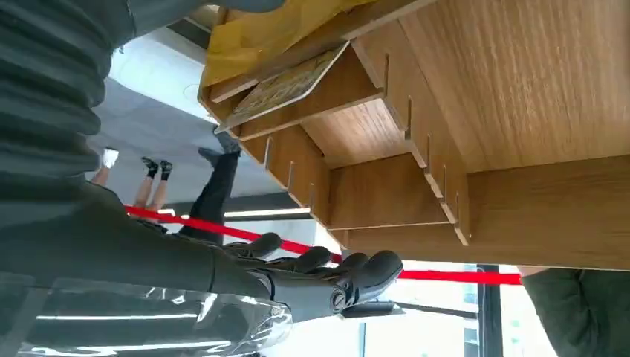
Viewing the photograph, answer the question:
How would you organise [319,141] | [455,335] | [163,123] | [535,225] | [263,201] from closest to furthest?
[535,225], [319,141], [163,123], [455,335], [263,201]

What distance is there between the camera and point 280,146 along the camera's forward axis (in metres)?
0.23

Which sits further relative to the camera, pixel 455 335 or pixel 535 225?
pixel 455 335

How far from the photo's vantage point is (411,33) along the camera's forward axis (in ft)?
0.51

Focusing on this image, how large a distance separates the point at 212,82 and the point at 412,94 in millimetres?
107

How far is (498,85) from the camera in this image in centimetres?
16.4

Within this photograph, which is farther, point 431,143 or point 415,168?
point 415,168

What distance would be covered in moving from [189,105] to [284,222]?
350.5 cm

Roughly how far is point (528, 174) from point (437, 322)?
351.9cm

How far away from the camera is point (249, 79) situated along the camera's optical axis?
0.16 metres

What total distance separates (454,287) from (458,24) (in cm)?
358.2

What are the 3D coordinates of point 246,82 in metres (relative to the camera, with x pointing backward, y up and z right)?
(-0.163, 0.050, -0.035)

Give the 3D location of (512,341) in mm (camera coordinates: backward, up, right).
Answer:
(-2792, -1406, 1726)

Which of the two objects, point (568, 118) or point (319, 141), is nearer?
point (568, 118)

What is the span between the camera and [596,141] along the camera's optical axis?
0.17m

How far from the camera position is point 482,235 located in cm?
20.7

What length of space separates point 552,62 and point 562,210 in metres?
0.09

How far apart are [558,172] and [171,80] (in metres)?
0.27

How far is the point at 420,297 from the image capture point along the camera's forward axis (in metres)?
3.44

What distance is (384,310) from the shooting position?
1.29 metres

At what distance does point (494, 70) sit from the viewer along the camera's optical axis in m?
0.16

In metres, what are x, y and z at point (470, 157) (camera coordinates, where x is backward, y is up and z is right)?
(-0.212, 0.016, 0.103)

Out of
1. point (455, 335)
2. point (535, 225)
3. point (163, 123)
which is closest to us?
point (535, 225)
